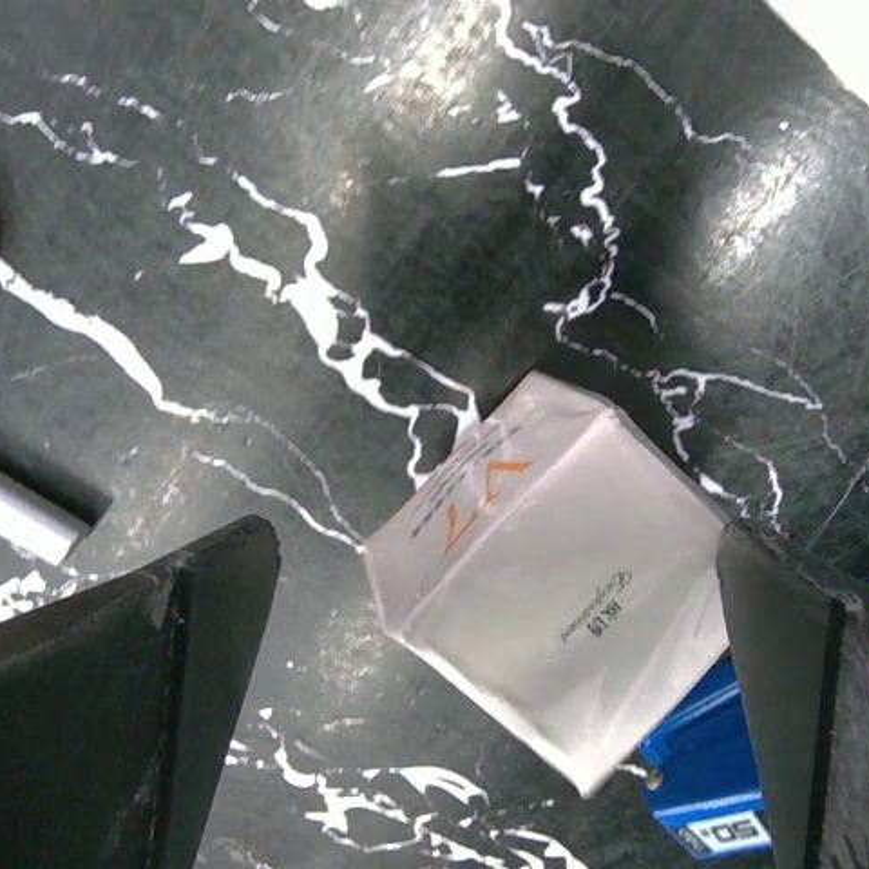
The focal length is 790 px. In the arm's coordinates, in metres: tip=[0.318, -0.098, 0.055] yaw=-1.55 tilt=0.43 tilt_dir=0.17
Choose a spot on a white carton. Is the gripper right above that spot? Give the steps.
White carton: at (540, 562)
Spot straight below the gripper: (492, 535)
Offset right in the picture ≈ 0.009 m
Offset up in the picture ≈ 0.000 m
Picture right, in the arm's axes = (cos(yaw), sin(yaw)) = (cos(-1.55), sin(-1.55)) = (0.021, -1.000)
Picture up, in the arm's axes = (-sin(yaw), cos(yaw)) = (1.000, 0.021)
Move = offset right × picture right + offset up × picture up = 0.009 × (0.021, -1.000) + 0.000 × (1.000, 0.021) = (0.000, -0.009) m
New position = tip + move = (0.318, -0.098) + (0.000, -0.009) = (0.318, -0.107) m
Distance to move = √(0.000² + (-0.009)²) = 0.009 m
Lined up (within 0.02 m)? 0.009 < 0.02, so yes
